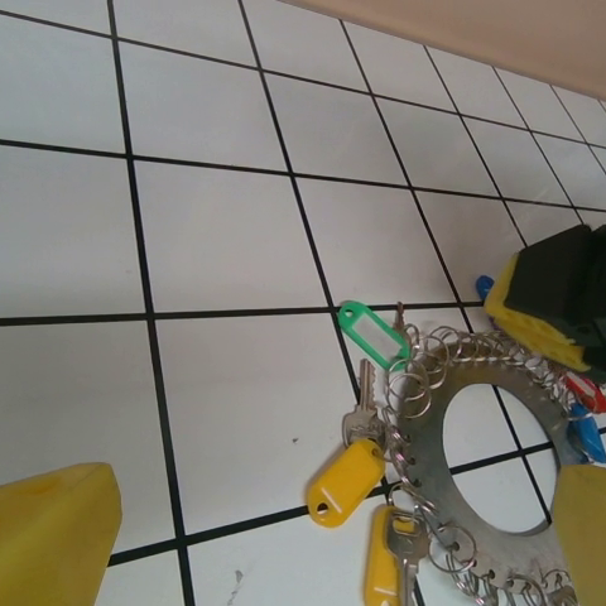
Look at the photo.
Distance of the yellow-tagged key @ <350, 479> from the lens in cm? 23.4 centimeters
Would you say the yellow-tagged key @ <350, 479> is wider than 1 centimeter? (yes/no) yes
Looking at this picture, how long is the yellow-tagged key @ <350, 479> in cm? 4.8 centimeters
